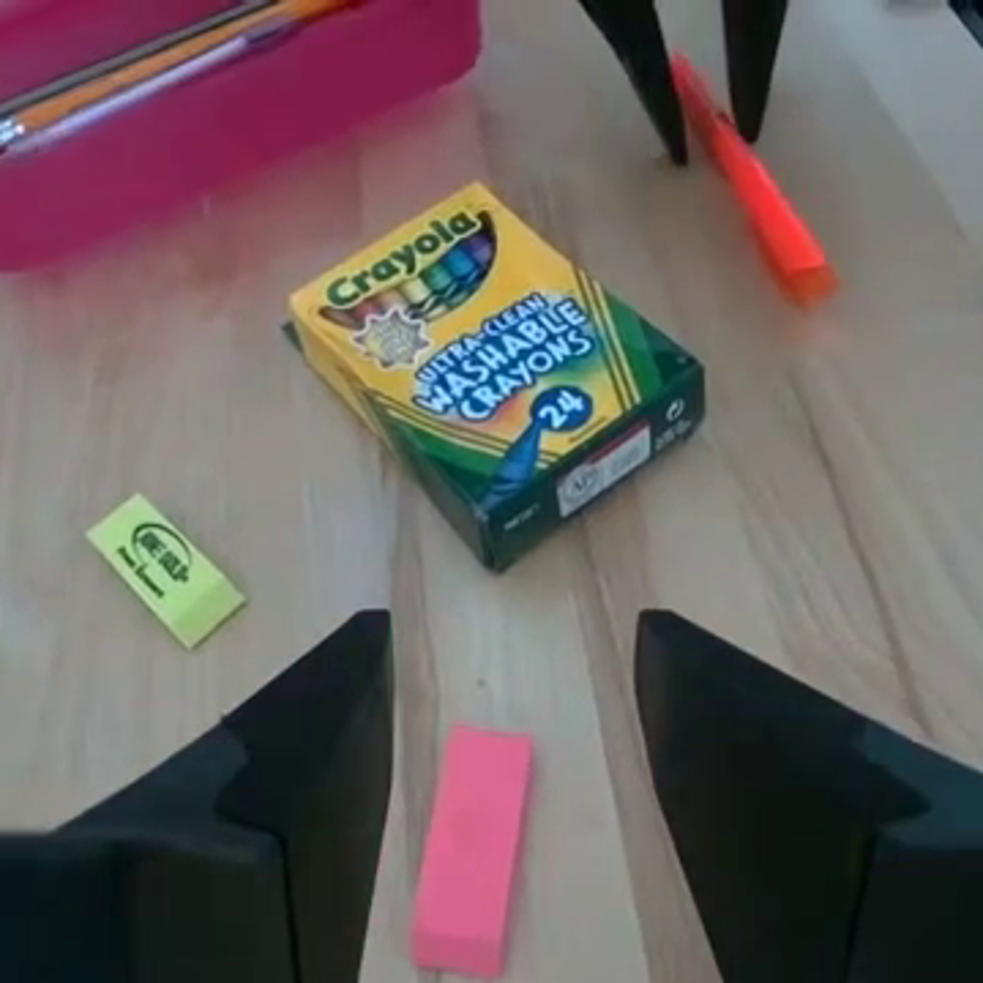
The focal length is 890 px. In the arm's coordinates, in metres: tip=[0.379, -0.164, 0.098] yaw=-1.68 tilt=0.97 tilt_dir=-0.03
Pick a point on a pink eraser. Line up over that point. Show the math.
Pink eraser: pixel (465, 869)
Going straight down, the gripper lands at: (540, 857)
Gap right in the image ≈ -0.016 m
Gap up in the image ≈ -0.003 m
Image right, in the arm's axes = (cos(yaw), sin(yaw)) = (cos(-1.68), sin(-1.68)) = (-0.109, -0.994)
Image up, in the arm's axes = (-sin(yaw), cos(yaw)) = (0.994, -0.109)
Move = gap right × image right + gap up × image up = -0.016 × (-0.109, -0.994) + (-0.003) × (0.994, -0.109) = (-0.001, 0.016) m
Goal = tip + move = (0.379, -0.164) + (-0.001, 0.016) = (0.378, -0.148) m
Length of the move = √((-0.001)² + 0.016²) = 0.016 m
Lined up to begin with (within 0.02 m)? 0.016 < 0.02, so yes
